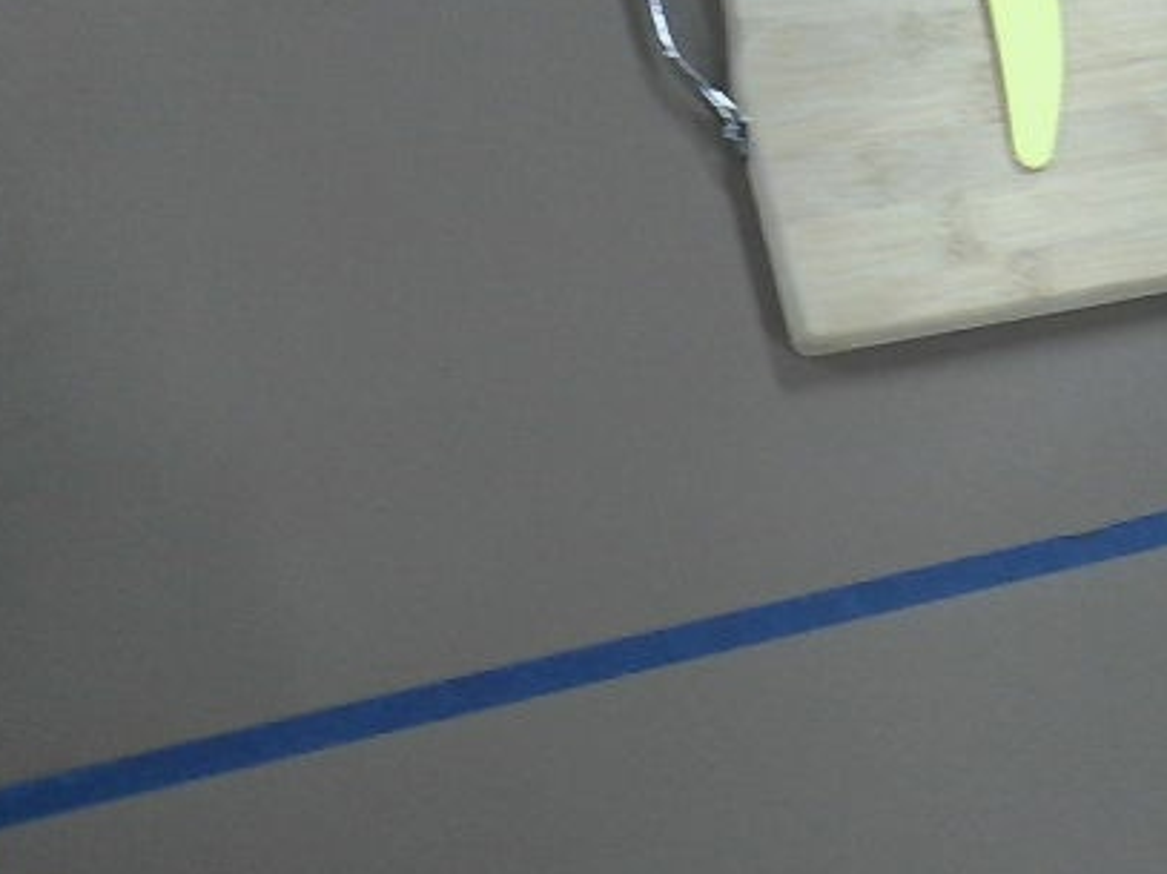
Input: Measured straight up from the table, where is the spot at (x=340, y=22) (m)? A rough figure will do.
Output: 0.00 m
